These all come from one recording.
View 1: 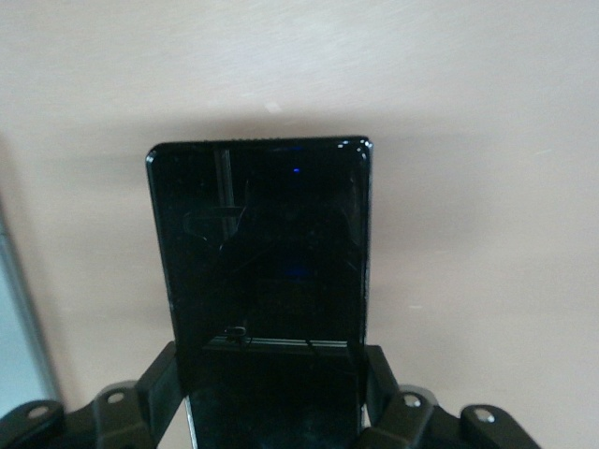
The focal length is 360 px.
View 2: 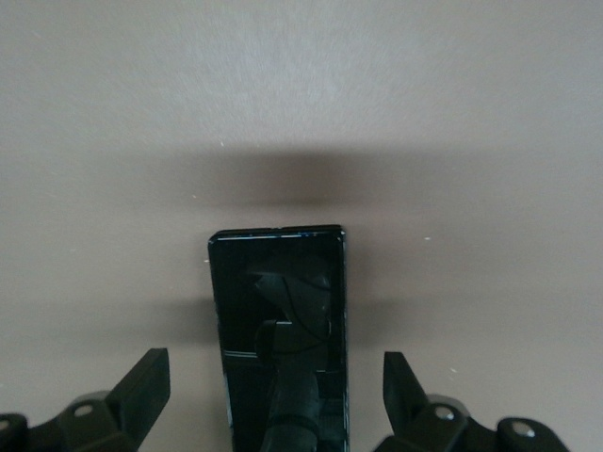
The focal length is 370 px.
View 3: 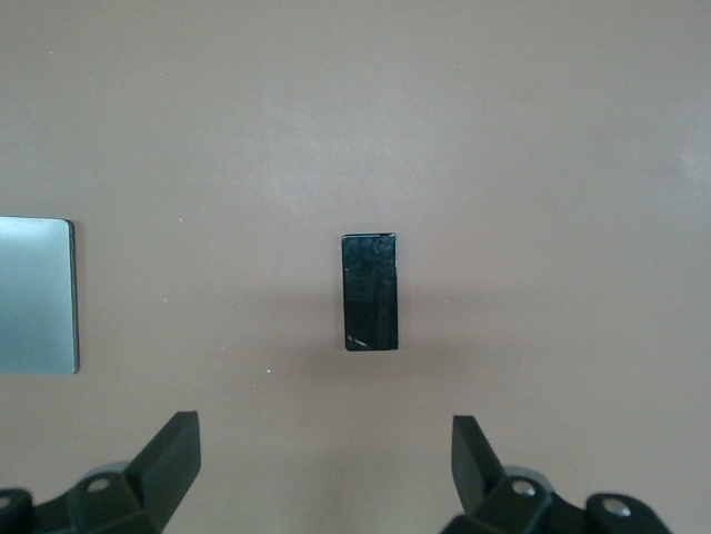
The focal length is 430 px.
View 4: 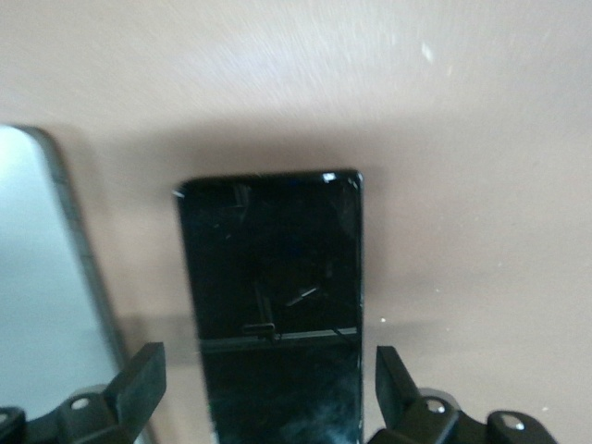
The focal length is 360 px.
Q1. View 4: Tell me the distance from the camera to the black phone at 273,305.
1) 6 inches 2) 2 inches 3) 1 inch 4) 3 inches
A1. 1

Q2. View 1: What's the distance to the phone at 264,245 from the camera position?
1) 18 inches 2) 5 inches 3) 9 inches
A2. 2

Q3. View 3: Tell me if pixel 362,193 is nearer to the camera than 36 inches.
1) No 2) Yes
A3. 2

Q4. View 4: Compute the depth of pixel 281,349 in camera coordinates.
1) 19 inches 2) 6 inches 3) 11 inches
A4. 2

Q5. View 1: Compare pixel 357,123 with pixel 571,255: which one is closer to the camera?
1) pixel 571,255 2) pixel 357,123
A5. 2

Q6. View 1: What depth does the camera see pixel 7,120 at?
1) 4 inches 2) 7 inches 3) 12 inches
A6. 2

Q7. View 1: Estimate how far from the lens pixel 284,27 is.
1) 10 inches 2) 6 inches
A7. 2

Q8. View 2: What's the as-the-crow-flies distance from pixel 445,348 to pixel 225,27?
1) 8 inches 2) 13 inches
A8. 1

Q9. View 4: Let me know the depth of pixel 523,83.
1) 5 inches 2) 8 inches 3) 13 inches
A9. 1

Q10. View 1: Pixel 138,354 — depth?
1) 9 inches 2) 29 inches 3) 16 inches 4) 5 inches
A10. 1

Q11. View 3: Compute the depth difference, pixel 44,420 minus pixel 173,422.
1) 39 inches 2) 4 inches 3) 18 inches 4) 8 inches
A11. 3

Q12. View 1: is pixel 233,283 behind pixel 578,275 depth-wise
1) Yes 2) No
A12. 2

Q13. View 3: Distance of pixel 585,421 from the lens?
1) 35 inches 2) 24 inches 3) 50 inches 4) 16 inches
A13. 2

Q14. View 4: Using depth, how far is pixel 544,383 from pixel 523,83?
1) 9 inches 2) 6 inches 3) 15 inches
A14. 2

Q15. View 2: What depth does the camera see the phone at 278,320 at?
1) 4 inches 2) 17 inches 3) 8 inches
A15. 3

